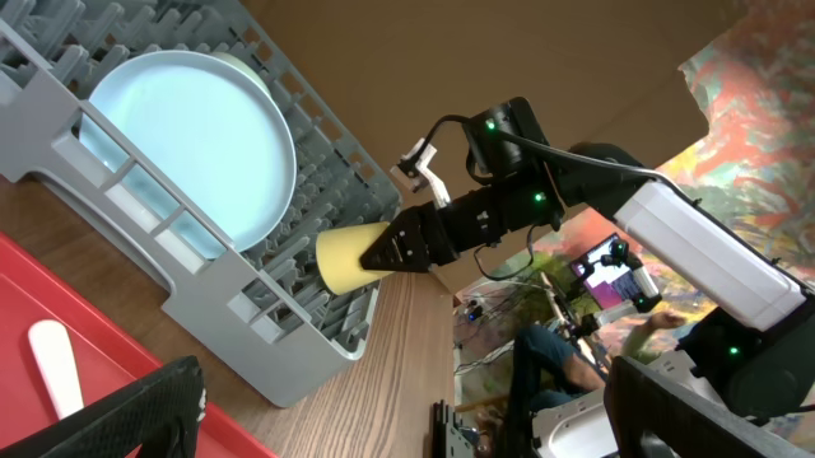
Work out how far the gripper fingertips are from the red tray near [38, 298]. 33.9 cm
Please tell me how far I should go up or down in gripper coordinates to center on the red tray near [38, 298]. 10.5 cm down
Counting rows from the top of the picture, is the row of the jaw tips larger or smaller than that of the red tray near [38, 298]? larger
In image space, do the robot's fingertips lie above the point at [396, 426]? yes
